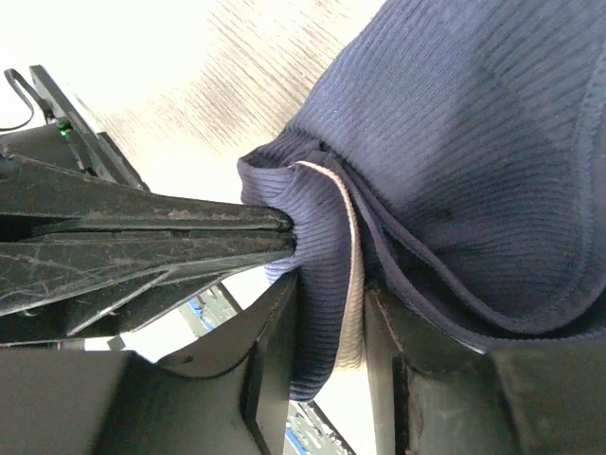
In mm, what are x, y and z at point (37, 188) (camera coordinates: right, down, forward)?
(-67, -10, 109)

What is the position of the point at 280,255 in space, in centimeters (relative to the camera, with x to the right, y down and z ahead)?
(-0.7, 0.9, 13.4)

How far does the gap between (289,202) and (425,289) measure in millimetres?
49

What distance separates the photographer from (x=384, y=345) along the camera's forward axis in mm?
91

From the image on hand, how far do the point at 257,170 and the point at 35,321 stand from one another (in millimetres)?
81

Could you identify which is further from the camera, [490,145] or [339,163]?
[339,163]

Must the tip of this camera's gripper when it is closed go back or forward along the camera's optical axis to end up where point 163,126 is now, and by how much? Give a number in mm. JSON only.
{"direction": "forward", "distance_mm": 106}

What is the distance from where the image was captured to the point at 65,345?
0.145 meters

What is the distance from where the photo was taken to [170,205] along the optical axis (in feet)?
0.393

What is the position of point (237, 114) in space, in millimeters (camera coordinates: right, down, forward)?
(-29, -50, 186)

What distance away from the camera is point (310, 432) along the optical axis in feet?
0.892

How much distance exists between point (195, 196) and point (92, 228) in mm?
149

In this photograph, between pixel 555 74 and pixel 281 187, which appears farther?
pixel 281 187

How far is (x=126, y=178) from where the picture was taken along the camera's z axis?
34.5 centimetres

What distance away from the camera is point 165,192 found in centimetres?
29.8

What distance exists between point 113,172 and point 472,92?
0.330 m

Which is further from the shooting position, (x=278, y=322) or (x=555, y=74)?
(x=278, y=322)

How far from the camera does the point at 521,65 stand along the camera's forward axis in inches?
2.81

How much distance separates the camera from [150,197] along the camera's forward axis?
0.389 feet

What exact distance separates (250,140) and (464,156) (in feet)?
0.378

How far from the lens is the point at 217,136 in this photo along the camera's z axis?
20.8 centimetres

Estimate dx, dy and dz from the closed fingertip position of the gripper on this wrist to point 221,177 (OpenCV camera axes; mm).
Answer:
(-53, -46, 74)

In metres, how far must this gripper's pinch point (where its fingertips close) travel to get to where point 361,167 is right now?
0.049

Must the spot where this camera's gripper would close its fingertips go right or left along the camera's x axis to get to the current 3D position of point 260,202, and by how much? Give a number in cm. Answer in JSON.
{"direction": "left", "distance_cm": 2.3}

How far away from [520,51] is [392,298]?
0.227 feet

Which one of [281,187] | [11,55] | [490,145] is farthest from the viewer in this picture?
[11,55]

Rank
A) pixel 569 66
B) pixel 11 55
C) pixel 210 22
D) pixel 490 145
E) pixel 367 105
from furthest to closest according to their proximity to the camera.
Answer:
pixel 11 55, pixel 210 22, pixel 367 105, pixel 490 145, pixel 569 66
